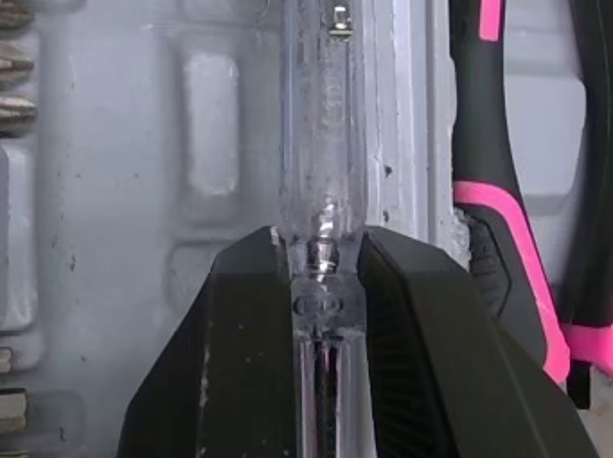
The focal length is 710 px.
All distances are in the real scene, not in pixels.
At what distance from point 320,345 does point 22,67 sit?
63 millimetres

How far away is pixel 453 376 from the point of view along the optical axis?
0.067 m

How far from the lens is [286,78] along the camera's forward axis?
0.105 metres

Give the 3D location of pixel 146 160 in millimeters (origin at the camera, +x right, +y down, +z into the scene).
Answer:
(-27, -11, 116)

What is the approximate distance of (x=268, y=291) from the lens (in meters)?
0.079

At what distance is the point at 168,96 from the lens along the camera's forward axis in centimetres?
11.7

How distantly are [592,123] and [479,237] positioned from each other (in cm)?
4.2

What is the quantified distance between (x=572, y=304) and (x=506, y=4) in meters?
0.062

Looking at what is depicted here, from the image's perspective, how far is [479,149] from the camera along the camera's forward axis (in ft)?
0.440

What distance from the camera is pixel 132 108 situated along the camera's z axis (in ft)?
0.378

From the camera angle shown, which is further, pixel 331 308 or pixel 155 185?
pixel 155 185

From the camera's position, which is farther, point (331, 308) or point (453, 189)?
point (453, 189)

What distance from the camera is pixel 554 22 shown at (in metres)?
0.150

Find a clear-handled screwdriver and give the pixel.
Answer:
[324, 81]

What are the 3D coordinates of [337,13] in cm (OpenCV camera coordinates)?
(0.4, -3.2, 10.4)

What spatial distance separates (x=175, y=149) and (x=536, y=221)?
0.076 meters

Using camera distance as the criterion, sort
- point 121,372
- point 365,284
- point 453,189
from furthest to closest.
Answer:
point 453,189
point 121,372
point 365,284

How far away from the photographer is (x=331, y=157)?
100 millimetres
